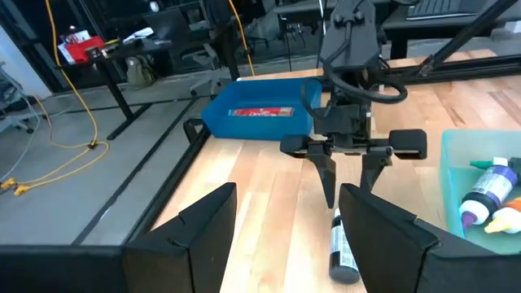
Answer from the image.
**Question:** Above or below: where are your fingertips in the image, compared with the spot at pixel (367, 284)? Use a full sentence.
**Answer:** The fingertips appear above the spot at pixel (367, 284) in the image.

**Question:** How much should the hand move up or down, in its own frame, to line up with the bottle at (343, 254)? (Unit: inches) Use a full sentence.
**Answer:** For the arm to point straight at the bottle at (343, 254), its up/down shift in the end effector's frame is 6.6 inches down.

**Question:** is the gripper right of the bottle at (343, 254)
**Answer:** No

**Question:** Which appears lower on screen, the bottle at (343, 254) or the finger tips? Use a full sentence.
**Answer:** In the frame, the bottle at (343, 254) appears lower than the finger tips.

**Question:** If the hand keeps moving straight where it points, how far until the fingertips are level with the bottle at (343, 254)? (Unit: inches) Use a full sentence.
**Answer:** Along the gripper's pointing direction, the bottle at (343, 254) lies ahead of the fingertips by 6.1 inches.

